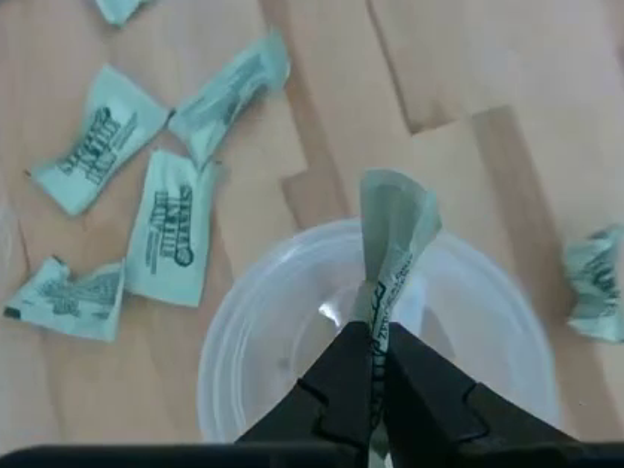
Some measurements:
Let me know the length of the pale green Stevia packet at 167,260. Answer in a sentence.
Based on the photo, the length of the pale green Stevia packet at 167,260 is estimated at 60 mm.
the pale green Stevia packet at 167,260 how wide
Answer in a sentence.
The estimated width of the pale green Stevia packet at 167,260 is 33 mm.
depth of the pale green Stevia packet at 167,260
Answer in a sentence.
The depth of the pale green Stevia packet at 167,260 is 204 mm.
